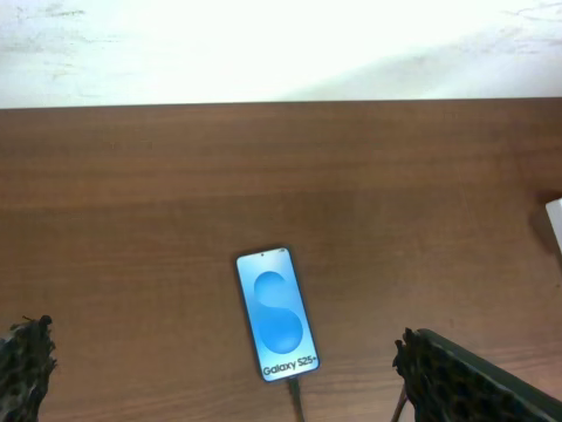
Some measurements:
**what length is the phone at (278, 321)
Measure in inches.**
about 6.1 in

